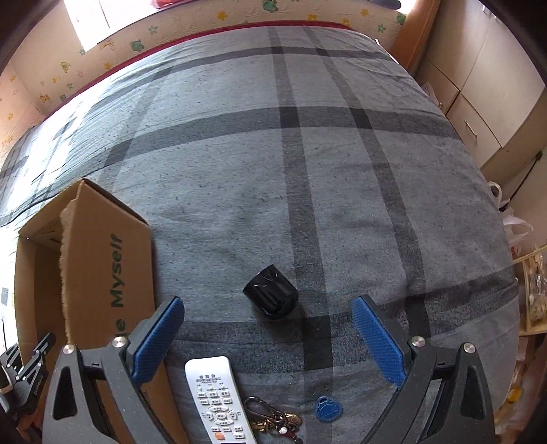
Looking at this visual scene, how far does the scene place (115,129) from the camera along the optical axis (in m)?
0.32

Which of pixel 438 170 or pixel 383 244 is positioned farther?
pixel 438 170

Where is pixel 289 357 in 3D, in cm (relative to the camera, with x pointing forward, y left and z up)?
(17.5, -1.9, -11.3)

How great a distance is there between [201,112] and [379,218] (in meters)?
0.32

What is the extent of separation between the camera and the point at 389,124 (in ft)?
0.87

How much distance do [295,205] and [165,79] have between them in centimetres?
47.8

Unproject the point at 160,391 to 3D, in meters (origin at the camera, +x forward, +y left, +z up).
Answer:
(0.147, 0.109, -0.155)

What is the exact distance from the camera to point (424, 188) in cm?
22.2

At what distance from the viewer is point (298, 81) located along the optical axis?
314 mm

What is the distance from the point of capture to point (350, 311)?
18.3cm

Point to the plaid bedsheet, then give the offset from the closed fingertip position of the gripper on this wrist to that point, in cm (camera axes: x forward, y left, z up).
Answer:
[274, 154], offset (12.5, -0.5, 14.2)

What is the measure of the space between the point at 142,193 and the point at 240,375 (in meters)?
0.26

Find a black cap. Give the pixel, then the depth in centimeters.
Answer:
(272, 295), 17.1 centimeters

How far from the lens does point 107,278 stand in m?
0.13

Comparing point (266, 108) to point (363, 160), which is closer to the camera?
point (363, 160)

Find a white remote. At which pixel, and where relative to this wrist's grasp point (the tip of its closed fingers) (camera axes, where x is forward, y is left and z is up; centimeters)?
[219, 403], offset (1.9, 4.8, -12.0)

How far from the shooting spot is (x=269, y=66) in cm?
33.9

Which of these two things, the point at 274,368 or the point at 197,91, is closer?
the point at 274,368

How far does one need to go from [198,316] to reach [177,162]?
0.674ft

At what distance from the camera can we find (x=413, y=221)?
207 millimetres
